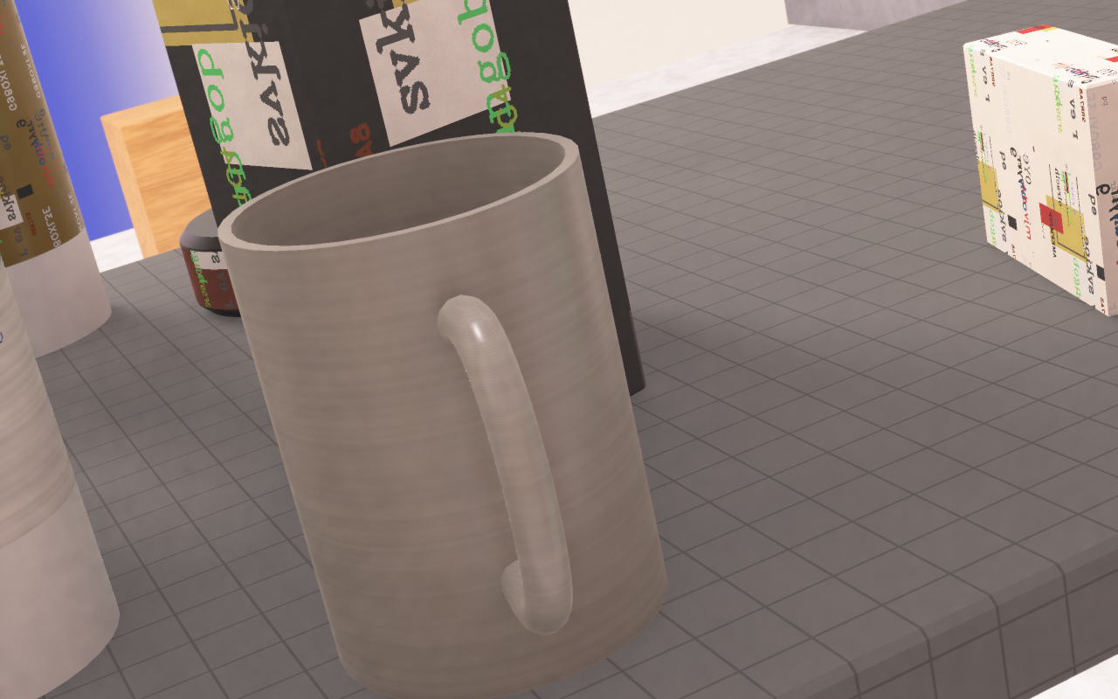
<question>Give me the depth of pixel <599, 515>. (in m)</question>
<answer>0.367 m</answer>
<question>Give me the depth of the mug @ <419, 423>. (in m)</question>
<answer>0.346 m</answer>
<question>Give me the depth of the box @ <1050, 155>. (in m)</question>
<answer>0.508 m</answer>
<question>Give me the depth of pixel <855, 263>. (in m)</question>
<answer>0.590 m</answer>
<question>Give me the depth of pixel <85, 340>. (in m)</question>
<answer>0.701 m</answer>
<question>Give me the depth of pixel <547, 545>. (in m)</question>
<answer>0.319 m</answer>
